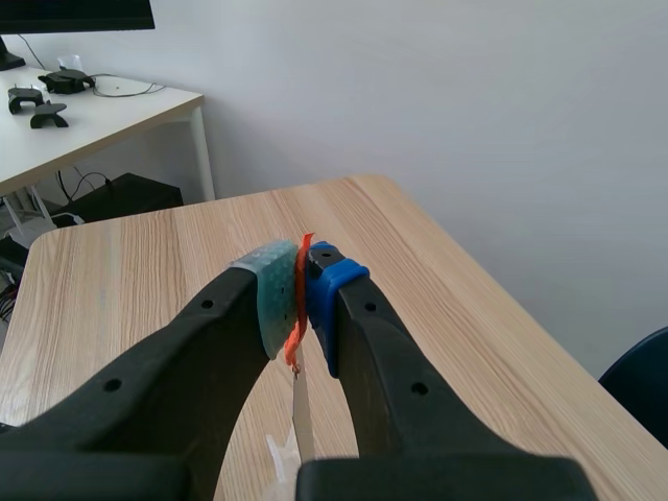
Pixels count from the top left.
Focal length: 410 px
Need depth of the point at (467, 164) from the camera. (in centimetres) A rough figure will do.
~91 centimetres
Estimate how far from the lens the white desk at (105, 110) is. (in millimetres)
~995 millimetres
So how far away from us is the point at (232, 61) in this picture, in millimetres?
~1011 millimetres
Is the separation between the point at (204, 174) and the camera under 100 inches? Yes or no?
yes
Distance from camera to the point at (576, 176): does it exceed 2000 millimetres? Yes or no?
no
